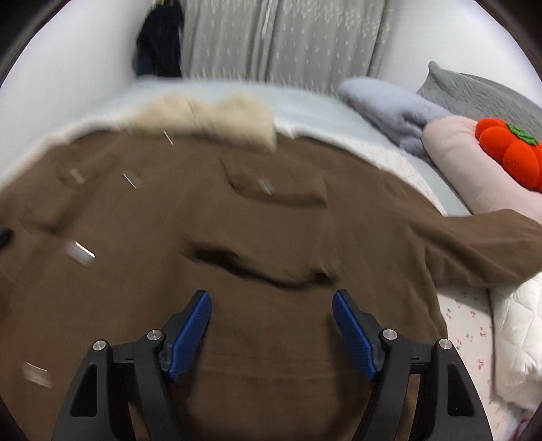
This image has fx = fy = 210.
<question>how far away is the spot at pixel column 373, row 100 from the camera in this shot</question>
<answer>65.1 cm.</answer>
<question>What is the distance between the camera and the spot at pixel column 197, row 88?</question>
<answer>72.8 cm.</answer>
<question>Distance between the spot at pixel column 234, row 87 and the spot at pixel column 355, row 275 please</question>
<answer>101.5 cm.</answer>
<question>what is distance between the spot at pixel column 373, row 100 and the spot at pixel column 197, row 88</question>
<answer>76.9 cm.</answer>
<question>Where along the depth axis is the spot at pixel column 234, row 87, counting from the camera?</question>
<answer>79.3 cm.</answer>
